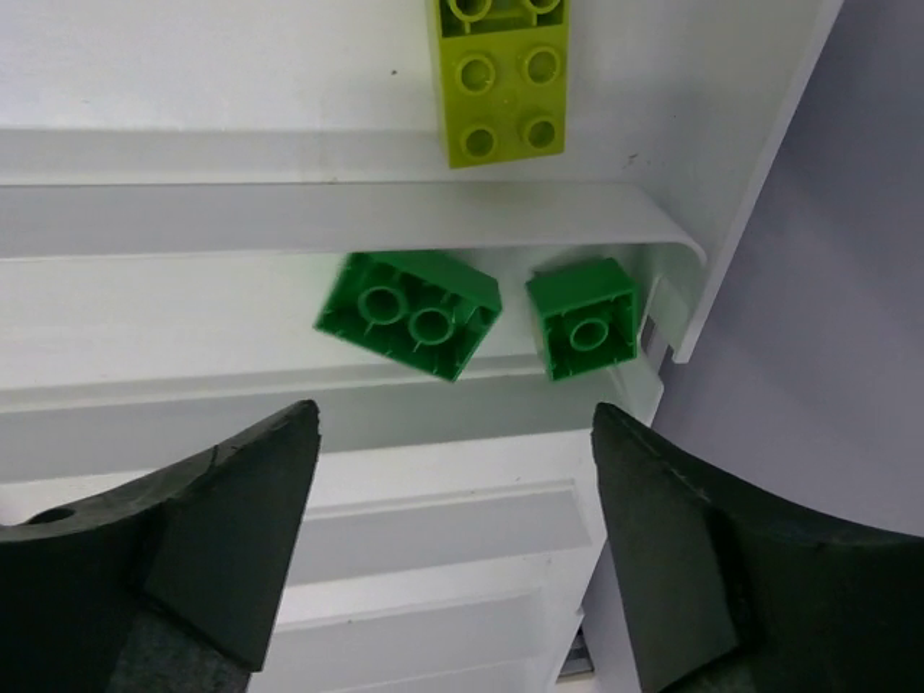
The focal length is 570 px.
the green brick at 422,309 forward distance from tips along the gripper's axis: 0.031 meters
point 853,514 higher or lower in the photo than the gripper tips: lower
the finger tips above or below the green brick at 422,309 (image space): below
